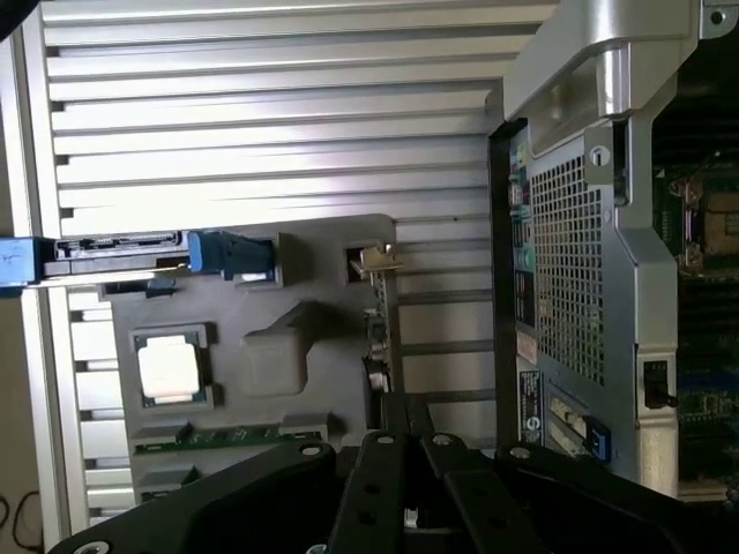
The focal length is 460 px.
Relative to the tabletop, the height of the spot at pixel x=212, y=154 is 0.0 centimetres.
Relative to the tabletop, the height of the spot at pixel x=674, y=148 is 2.2 centimetres.
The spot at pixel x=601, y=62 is 16.1 centimetres above the tabletop.
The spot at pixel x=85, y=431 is 0.0 centimetres above the tabletop.
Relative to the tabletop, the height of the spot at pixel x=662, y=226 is 2.2 centimetres.
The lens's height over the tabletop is 35.1 centimetres.
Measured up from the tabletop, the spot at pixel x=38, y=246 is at 16.4 centimetres.
